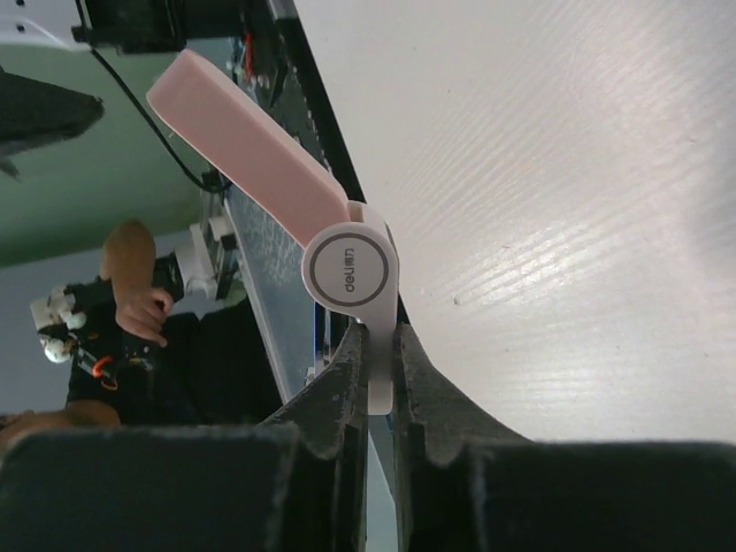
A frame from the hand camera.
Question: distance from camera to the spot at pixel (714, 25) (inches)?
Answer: 5.2 in

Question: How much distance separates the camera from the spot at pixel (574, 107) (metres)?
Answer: 0.180 m

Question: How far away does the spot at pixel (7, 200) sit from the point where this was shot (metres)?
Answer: 1.612 m

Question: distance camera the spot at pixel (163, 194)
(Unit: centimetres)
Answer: 178.8 cm

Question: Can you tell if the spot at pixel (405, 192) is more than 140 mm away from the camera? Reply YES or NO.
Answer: YES

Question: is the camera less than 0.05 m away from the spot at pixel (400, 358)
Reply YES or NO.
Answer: NO

